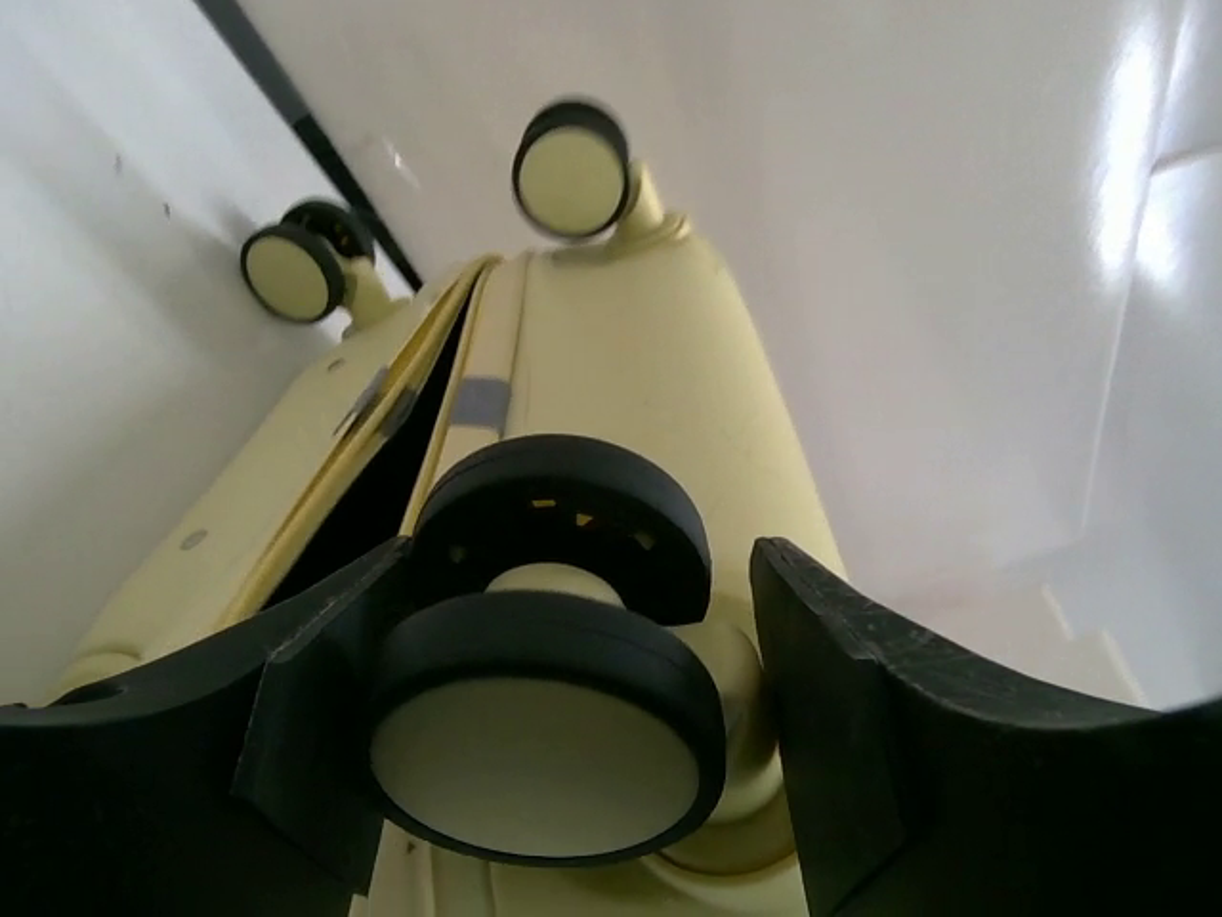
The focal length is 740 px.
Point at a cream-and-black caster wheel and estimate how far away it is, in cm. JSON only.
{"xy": [569, 163], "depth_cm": 35.7}
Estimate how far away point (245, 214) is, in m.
0.43
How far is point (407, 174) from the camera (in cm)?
56.1
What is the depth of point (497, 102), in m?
0.53
